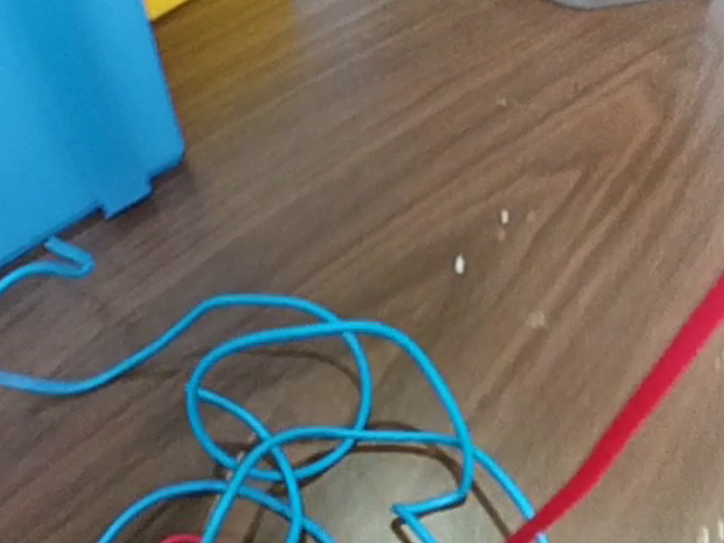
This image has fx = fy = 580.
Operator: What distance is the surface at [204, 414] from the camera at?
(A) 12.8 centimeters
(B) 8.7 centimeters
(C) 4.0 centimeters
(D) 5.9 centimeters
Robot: A
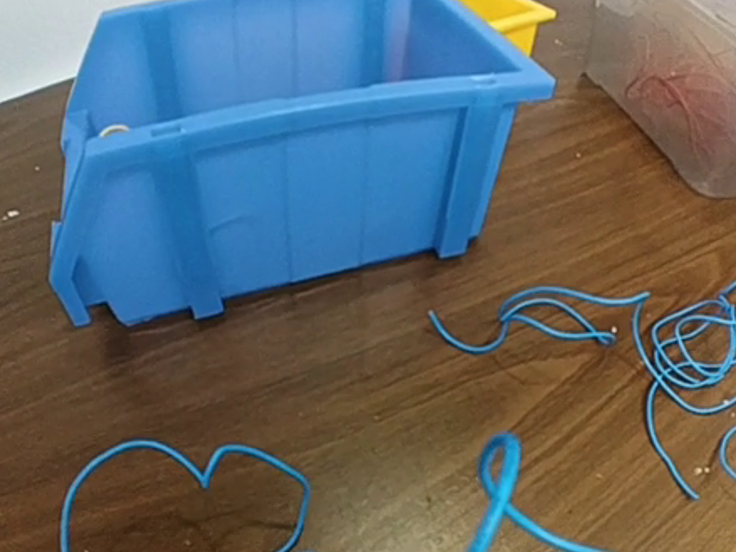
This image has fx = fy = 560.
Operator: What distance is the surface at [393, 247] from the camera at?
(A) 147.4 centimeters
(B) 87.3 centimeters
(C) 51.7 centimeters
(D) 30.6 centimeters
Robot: D
